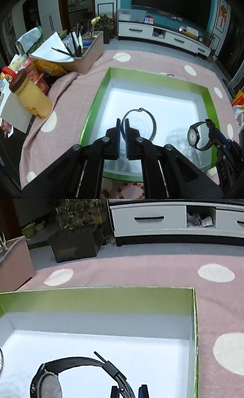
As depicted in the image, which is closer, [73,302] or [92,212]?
[73,302]

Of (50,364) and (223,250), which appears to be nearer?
(50,364)

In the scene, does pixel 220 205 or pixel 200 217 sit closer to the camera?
pixel 220 205

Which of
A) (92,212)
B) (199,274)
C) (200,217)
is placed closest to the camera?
(199,274)

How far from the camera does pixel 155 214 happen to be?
161.3cm

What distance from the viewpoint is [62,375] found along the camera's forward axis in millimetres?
231

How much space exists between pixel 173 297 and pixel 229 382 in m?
0.107

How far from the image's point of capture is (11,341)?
29.8 centimetres

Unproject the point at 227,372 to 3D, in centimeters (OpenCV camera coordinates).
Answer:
(11.4, 7.5, 20.1)

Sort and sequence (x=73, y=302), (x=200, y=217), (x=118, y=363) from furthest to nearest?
1. (x=200, y=217)
2. (x=73, y=302)
3. (x=118, y=363)

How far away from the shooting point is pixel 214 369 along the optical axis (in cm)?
20.7

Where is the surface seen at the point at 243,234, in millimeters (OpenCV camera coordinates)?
(990, -570, 1533)

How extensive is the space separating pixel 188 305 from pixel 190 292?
0.055 feet

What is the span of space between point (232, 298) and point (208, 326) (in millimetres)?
86

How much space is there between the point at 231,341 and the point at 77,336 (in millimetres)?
199

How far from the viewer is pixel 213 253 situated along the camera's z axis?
1.525 meters

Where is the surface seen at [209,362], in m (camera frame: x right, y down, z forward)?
(0.098, 0.068, 0.216)

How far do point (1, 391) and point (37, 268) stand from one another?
1.729m

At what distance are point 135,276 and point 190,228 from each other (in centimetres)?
143.8

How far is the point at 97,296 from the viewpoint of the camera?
0.241m

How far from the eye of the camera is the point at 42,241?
2.572 metres

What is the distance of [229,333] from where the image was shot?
24.7 centimetres

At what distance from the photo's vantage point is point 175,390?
0.631 ft
